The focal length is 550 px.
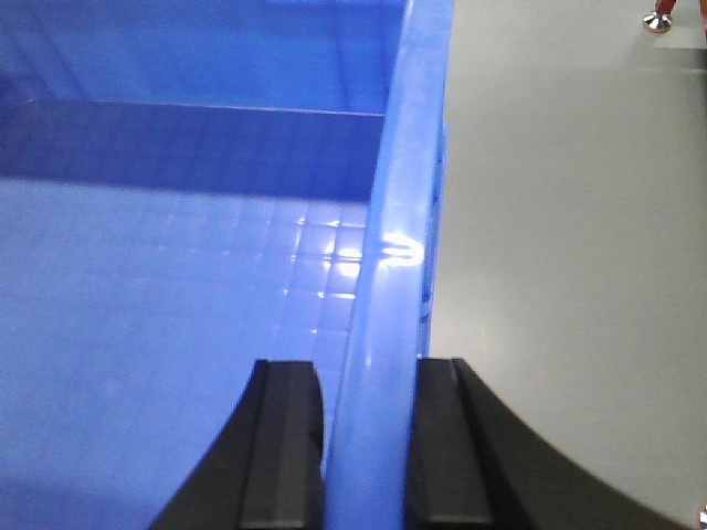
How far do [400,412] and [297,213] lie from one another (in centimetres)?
22.9

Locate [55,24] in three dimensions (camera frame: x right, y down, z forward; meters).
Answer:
(-0.181, -0.136, 0.336)

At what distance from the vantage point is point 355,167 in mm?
348

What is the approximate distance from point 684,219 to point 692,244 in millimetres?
56

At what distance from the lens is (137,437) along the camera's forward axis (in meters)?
0.271

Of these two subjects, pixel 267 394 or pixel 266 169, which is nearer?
pixel 267 394

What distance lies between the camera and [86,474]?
0.877 feet

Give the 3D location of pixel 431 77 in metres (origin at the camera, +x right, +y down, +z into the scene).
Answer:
(0.030, -0.066, 0.213)

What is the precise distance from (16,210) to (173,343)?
0.155 metres

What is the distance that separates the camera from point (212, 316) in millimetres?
301

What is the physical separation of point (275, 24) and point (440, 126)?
15.2cm

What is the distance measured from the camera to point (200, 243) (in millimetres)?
329

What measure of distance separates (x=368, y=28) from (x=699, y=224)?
3.672 ft

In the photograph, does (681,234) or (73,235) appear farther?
(681,234)

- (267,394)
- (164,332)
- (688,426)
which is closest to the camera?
(267,394)

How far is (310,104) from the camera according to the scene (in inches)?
14.34

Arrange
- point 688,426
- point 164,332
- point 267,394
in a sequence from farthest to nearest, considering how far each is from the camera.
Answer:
point 688,426 > point 164,332 > point 267,394

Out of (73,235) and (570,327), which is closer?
(73,235)

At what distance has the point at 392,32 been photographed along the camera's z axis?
0.974 feet

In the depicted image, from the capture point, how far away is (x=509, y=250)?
45.02 inches

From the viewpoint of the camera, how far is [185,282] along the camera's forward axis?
31.5 centimetres

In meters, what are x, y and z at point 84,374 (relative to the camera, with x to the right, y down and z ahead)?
(-0.142, 0.068, 0.291)

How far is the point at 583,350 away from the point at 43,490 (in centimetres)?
107.0
